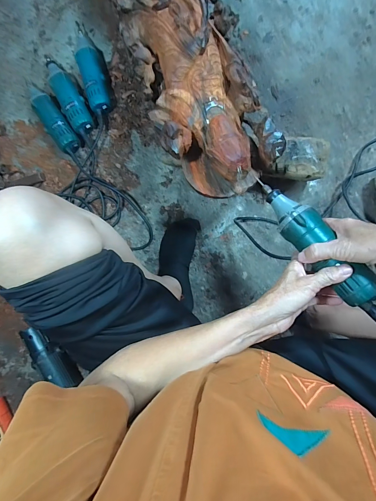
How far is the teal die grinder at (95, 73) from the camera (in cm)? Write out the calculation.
Edge pixels: (76, 22), (103, 112)
Physical size ≈ 23.1 cm
Size in pixels = sqrt((103 - 76)^2 + (112 - 22)^2) = 94 px
Focal length ≈ 280 px
Depth = focal length * physical size / size in pixels = 280 * 23.1 / 94 = 68.8 cm
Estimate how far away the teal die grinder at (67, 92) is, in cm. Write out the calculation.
Edge pixels: (49, 59), (86, 132)
Physical size ≈ 20.4 cm
Size in pixels = sqrt((86 - 49)^2 + (132 - 59)^2) = 82 px
Depth = focal length * physical size / size in pixels = 280 * 20.4 / 82 = 69.7 cm
